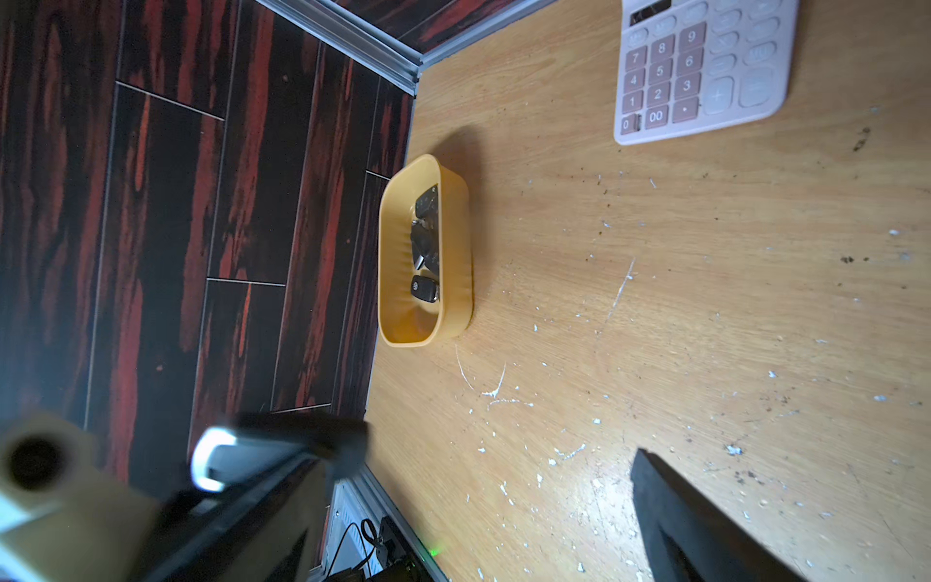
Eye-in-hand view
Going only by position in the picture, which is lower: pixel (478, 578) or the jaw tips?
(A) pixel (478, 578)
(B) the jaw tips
A
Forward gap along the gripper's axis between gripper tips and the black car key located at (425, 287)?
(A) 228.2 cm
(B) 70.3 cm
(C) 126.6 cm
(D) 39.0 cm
D
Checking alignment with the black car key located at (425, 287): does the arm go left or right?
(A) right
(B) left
B
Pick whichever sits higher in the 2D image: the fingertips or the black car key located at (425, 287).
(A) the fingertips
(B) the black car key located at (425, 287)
B
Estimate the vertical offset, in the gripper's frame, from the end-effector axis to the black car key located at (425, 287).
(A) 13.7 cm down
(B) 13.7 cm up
A
